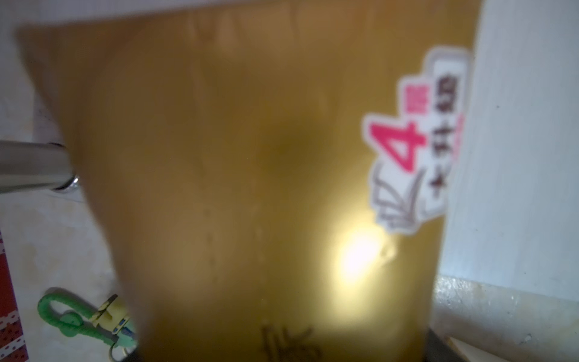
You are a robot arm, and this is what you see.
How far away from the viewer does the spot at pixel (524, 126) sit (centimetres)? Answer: 16.5 cm
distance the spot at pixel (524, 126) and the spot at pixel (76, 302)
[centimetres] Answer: 43.2 cm
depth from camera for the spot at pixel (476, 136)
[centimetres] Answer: 16.8 cm
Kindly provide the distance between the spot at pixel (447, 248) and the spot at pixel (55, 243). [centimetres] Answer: 37.0 cm
